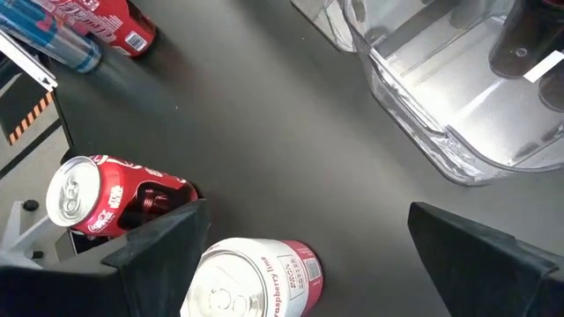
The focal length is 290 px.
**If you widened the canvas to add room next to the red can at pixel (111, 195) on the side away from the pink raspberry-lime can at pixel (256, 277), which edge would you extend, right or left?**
Left.

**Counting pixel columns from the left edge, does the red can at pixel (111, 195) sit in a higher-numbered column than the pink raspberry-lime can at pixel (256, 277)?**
No.

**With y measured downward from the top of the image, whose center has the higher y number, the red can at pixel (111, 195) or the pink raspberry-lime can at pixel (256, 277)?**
The pink raspberry-lime can.

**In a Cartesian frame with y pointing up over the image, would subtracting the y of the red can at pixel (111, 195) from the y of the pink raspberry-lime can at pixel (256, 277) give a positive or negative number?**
Negative.

